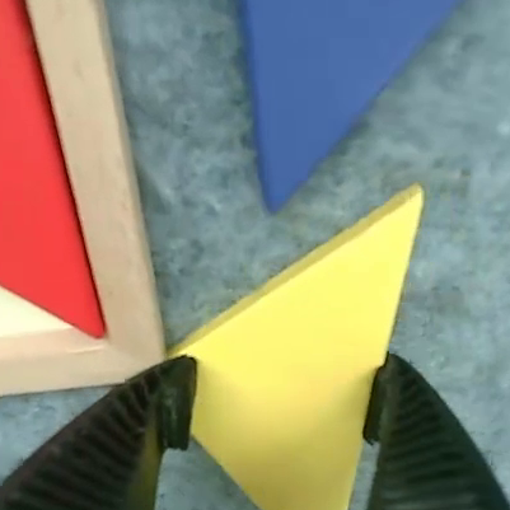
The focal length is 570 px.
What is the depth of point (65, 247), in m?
0.082
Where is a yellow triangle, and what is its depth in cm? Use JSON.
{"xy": [290, 358], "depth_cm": 10.3}
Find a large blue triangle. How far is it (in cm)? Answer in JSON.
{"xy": [332, 23], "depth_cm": 6.8}
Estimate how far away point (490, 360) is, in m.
0.116
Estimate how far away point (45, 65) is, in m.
0.068
